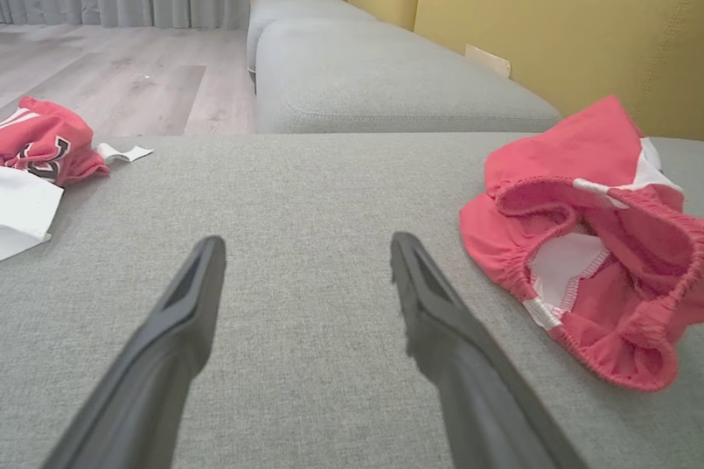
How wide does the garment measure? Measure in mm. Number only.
116

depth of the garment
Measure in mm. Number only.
252

